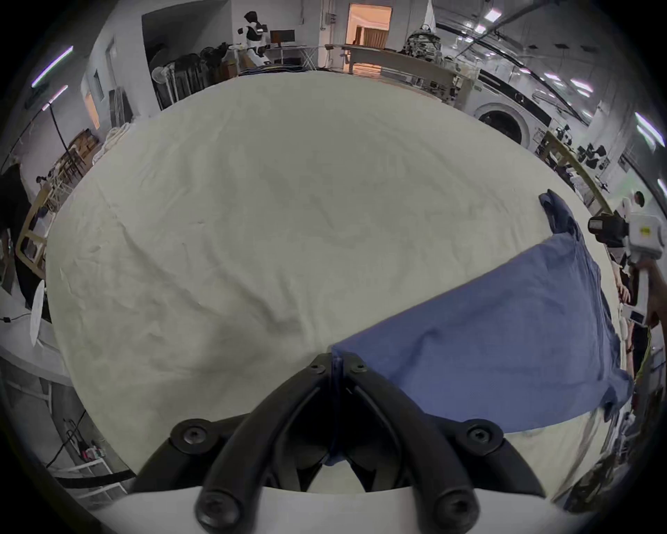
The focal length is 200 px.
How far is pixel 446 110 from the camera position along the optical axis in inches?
17.98

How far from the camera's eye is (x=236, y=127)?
0.23 metres

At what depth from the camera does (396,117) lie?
0.995ft

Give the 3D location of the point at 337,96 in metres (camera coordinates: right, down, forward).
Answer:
(0.007, -0.389, 0.339)

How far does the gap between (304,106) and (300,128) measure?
0.11 meters

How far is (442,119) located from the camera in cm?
36.7

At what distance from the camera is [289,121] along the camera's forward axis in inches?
9.73

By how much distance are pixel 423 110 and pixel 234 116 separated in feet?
1.50

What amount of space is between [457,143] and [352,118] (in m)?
0.21

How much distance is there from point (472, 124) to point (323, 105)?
53.3 cm

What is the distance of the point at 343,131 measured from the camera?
0.24 meters

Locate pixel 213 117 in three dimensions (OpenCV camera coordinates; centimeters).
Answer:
(-22.9, -28.5, 25.8)

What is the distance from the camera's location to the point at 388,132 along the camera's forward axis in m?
0.26

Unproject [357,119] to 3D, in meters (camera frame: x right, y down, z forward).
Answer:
(0.039, -0.245, 0.267)

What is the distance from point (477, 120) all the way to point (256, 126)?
2.761ft

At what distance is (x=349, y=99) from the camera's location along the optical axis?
1.095ft

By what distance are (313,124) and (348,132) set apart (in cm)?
5.6

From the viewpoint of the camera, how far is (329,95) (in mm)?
340
